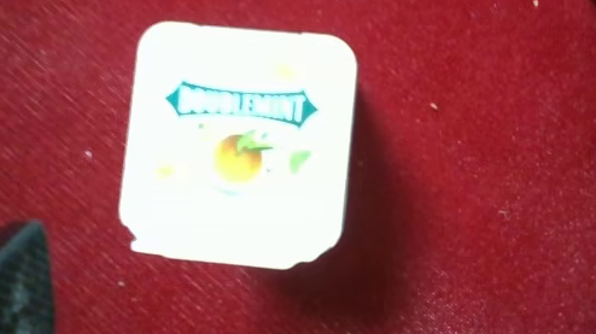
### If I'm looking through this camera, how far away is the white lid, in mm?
134 mm

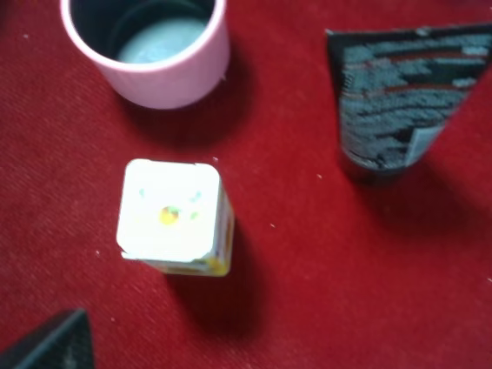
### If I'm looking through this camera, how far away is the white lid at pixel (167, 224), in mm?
227 mm

